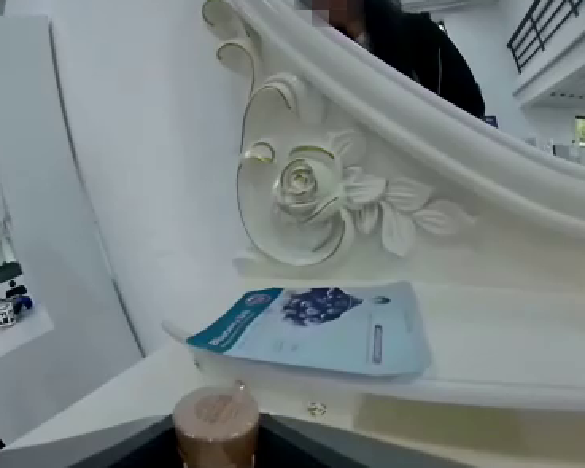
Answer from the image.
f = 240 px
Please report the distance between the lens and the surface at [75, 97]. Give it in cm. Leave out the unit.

50.4

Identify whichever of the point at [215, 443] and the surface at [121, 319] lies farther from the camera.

surface at [121, 319]

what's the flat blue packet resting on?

a white ledge

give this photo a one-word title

vanity

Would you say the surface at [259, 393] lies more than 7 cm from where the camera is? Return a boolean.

true

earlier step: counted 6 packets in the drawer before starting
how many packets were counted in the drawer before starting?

there were 6 packets counted in the drawer.

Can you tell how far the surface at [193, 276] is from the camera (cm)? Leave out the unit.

42.6

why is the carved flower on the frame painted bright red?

it isn't, it's white

